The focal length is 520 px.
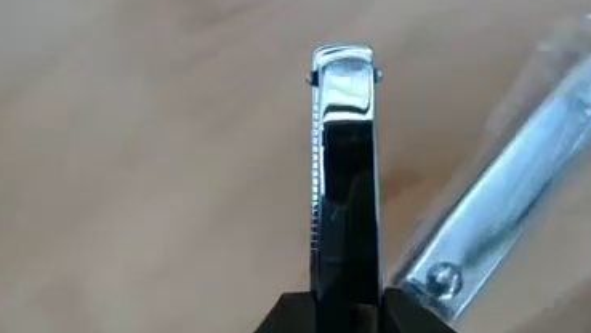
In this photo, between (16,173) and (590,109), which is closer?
(590,109)

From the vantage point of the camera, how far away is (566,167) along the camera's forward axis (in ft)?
0.44

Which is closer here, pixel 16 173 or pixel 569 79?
pixel 569 79

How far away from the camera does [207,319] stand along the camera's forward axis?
0.508 ft

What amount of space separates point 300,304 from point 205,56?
7.8 centimetres

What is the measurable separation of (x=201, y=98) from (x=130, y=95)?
0.02 m

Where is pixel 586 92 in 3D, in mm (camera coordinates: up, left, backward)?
(19, -74, -132)

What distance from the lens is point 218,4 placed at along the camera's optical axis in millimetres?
140

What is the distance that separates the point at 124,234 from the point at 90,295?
24 millimetres

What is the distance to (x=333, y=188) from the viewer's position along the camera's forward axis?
0.286 ft

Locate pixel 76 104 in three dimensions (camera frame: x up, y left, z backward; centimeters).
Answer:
(1.7, 6.2, -15.0)

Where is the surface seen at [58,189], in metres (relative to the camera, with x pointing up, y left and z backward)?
(-0.007, 0.071, -0.155)

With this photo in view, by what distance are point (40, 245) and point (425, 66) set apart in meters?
0.12

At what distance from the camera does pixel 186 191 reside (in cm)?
14.9

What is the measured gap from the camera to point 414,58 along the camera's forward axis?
0.446ft

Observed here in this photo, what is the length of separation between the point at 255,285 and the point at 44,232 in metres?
0.07

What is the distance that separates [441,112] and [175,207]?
79mm

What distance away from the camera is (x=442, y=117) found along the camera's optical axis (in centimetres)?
13.7

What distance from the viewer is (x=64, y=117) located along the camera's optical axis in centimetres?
15.1

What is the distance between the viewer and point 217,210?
14.9 cm
